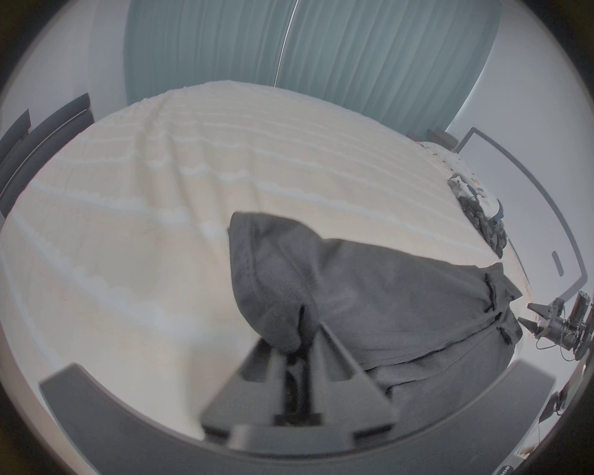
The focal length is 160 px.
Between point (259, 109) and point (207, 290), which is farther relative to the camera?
point (259, 109)

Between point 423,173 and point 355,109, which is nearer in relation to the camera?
point 423,173

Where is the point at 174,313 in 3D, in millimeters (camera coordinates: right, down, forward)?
(-74, 46, 77)

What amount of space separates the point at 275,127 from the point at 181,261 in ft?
1.000

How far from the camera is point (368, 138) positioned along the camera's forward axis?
449 millimetres

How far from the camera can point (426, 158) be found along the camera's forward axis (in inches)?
26.80

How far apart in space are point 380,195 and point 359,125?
0.531 metres

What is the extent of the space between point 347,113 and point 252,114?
2.149 ft

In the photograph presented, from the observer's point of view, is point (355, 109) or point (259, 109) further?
point (355, 109)

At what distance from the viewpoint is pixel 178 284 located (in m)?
0.088

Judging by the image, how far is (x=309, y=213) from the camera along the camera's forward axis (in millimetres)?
163

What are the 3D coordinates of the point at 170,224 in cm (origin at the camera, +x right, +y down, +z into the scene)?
(-10.2, -1.1, 11.0)

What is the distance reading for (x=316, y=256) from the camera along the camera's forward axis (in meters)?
0.122

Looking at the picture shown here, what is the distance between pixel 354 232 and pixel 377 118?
1.611 m

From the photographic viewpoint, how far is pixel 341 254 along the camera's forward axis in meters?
0.130

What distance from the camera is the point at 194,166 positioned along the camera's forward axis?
0.514 feet

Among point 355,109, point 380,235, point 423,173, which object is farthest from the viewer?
point 355,109

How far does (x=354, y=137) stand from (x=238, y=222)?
0.445 m

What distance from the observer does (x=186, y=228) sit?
4.42 inches

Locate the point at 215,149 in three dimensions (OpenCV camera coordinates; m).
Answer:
(-0.110, -0.119, 0.188)

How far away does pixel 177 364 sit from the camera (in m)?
0.062

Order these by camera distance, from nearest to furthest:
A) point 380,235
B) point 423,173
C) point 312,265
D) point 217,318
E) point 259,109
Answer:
1. point 217,318
2. point 312,265
3. point 380,235
4. point 259,109
5. point 423,173

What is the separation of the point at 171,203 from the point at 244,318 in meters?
0.118
